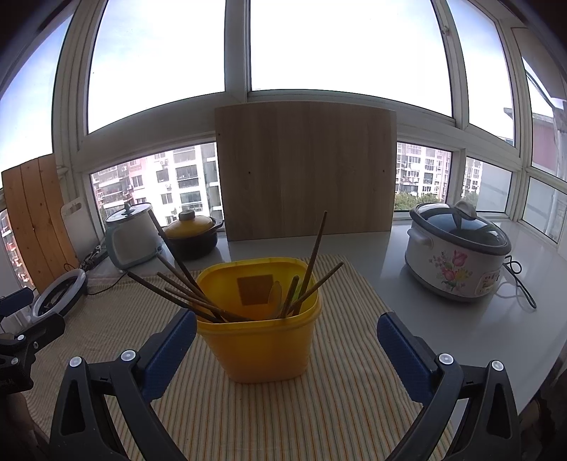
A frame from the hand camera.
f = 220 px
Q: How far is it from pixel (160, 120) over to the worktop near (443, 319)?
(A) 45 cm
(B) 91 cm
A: B
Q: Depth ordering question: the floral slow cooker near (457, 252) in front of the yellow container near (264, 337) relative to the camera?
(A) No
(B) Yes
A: A
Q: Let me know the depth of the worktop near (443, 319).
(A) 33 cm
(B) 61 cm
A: A
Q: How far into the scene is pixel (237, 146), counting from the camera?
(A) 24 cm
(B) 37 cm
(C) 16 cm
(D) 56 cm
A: D
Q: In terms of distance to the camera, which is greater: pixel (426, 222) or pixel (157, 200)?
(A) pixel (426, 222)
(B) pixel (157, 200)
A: B
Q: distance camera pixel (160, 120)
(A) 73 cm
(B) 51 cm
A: B
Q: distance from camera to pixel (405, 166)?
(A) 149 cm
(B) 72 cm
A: B
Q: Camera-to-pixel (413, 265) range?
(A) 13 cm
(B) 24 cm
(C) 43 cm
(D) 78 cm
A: C
